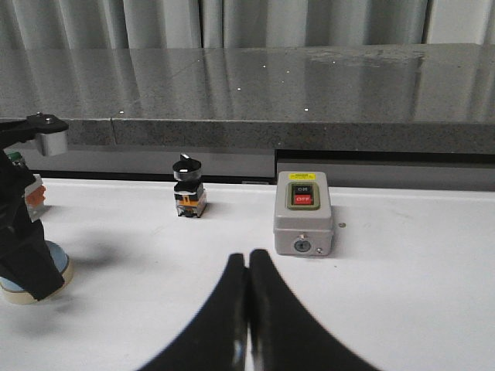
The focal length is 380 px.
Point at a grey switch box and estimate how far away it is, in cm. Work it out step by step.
Pixel: (303, 224)
Opposite edges: (274, 213), (331, 213)
Size in the image = 331 - 274 = 57 px
True size ≈ 5.5 cm
Distance from the camera = focal length × true size / size in the image = 380 × 5.5 / 57 = 36.7 cm
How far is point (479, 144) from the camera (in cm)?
45.8
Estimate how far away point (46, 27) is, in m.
1.16
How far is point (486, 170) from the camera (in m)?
0.49
